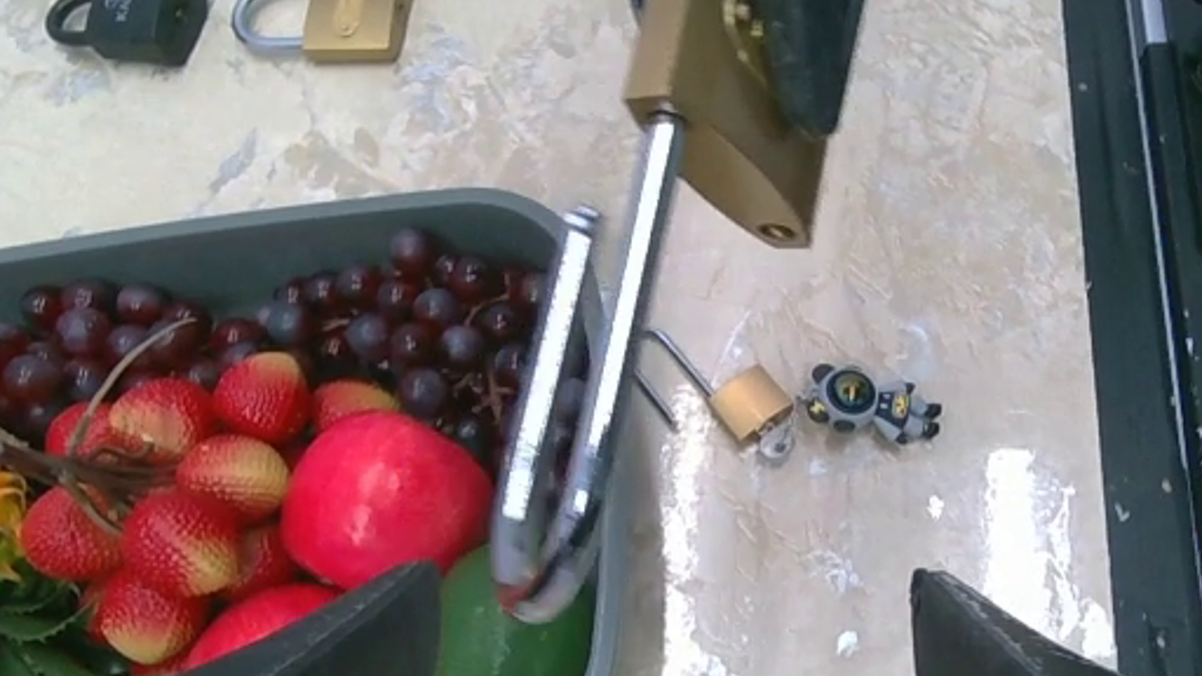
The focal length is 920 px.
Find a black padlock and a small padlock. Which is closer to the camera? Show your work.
Black padlock: pixel (146, 17), depth ~ 49.8 cm
Small padlock: pixel (750, 404), depth ~ 40.3 cm
Compare the depths: 40.3 < 49.8
Answer: small padlock
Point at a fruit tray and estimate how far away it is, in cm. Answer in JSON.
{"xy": [224, 264], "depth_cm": 41.3}
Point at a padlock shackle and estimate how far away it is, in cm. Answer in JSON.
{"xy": [543, 557], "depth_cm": 13.6}
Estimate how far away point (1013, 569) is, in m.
0.38
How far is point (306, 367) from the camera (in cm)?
40.0
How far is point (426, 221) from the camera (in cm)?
39.8
